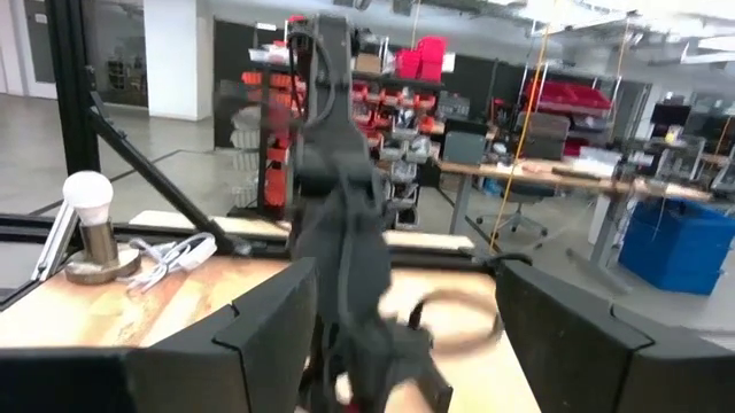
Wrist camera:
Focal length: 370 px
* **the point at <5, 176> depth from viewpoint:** 2.906 m
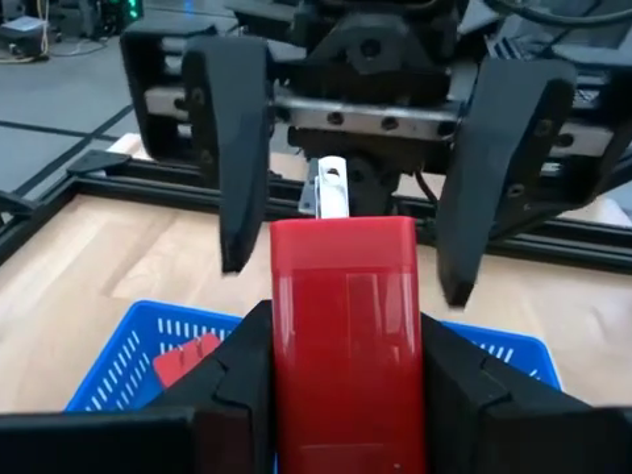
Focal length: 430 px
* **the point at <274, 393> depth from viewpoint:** 0.079 m
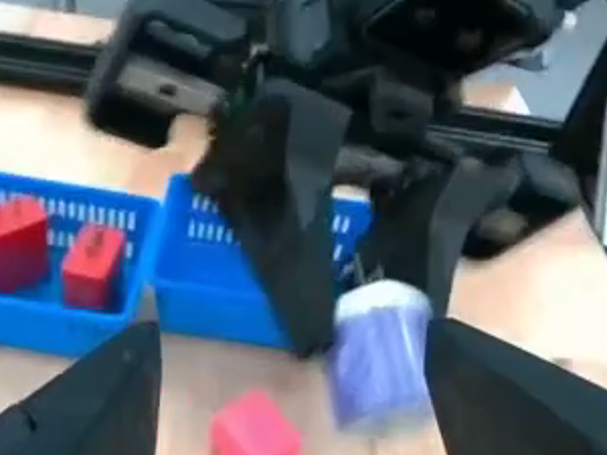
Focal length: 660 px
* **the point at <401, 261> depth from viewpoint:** 0.227 m
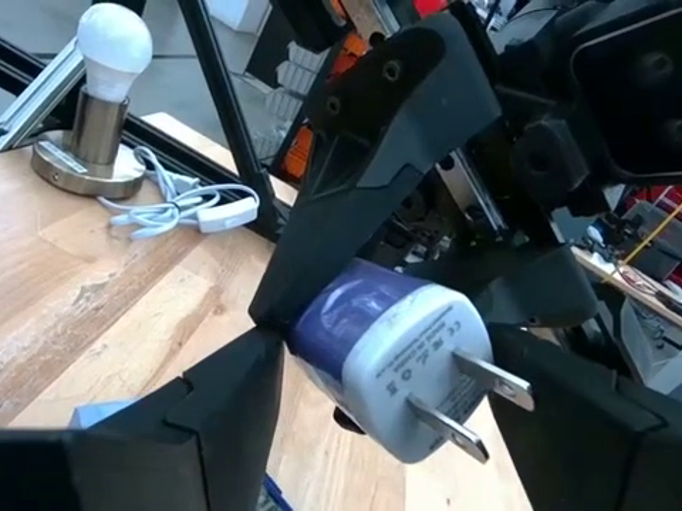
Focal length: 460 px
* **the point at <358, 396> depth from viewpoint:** 0.084 m
